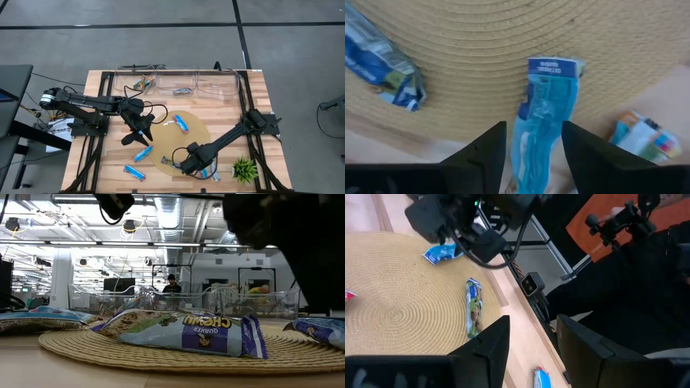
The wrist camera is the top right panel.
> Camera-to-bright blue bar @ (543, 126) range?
12.4 cm.
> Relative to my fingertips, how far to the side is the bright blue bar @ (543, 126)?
Right: 0.7 cm.
